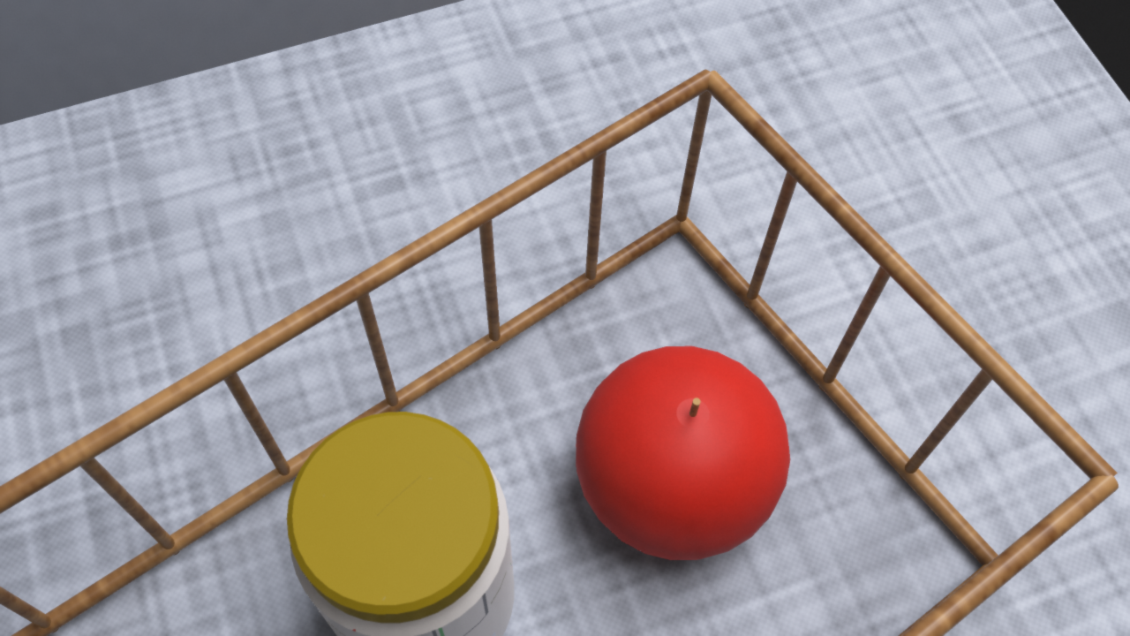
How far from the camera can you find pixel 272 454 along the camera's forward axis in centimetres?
41.6

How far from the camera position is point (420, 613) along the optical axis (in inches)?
12.73

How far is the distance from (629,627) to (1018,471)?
16.6 cm

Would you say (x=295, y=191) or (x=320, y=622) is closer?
(x=320, y=622)

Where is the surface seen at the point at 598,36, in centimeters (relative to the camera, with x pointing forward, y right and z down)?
(54.9, 1.6, -13.5)

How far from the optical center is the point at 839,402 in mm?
455

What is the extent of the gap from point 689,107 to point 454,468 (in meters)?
0.257

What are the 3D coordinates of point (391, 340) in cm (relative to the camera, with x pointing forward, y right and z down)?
(47.2, -7.1, 0.9)

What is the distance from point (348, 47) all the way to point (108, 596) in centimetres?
27.0

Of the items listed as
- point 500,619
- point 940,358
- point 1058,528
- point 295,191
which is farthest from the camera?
point 295,191

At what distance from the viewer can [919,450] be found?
0.424 metres

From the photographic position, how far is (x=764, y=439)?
0.386 metres

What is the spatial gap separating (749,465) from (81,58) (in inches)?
30.57

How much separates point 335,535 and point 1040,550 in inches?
7.98

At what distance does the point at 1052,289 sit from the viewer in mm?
488

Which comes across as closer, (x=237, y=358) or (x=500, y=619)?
(x=237, y=358)

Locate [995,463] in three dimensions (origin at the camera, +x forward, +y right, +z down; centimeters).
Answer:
(45.1, 17.0, 5.7)

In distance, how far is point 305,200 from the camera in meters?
0.503

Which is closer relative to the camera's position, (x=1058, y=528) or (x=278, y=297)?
(x=1058, y=528)

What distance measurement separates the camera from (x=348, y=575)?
0.321 metres

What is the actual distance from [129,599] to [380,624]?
140mm

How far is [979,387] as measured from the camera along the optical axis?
1.212 feet

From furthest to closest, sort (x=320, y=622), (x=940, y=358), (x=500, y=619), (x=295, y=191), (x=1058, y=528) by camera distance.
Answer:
1. (x=295, y=191)
2. (x=940, y=358)
3. (x=320, y=622)
4. (x=500, y=619)
5. (x=1058, y=528)
